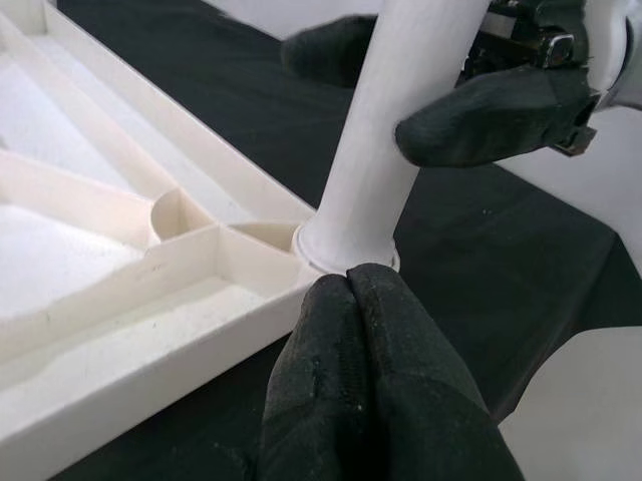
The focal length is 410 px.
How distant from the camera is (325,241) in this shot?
18.8 cm

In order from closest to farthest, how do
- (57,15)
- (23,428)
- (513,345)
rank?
(23,428), (513,345), (57,15)

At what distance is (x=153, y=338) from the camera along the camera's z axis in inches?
6.79

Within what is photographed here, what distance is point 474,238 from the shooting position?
13.41 inches

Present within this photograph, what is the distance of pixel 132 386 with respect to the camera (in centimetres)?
13.1

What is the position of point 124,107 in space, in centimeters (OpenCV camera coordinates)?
(-15.9, -10.8, 32.6)

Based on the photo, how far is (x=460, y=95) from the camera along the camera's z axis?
13.3cm

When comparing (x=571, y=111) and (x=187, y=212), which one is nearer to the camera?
(x=571, y=111)

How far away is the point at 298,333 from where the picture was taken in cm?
7.4

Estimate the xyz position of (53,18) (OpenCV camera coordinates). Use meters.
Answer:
(-0.258, -0.215, 0.390)

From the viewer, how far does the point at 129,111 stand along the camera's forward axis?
322 mm

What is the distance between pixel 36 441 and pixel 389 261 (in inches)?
5.93

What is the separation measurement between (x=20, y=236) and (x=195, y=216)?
0.288 feet

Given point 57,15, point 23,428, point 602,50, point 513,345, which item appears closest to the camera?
point 23,428

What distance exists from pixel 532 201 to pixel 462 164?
0.35 m

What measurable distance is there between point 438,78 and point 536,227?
12.21 inches

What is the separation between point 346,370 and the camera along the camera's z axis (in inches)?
2.47

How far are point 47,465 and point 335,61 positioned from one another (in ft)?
0.60

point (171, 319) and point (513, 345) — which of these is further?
point (513, 345)

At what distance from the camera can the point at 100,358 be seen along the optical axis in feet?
0.53

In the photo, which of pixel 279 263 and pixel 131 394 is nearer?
pixel 131 394

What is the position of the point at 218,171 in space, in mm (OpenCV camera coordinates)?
(-70, -47, 273)

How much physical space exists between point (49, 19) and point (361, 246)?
1.345 ft
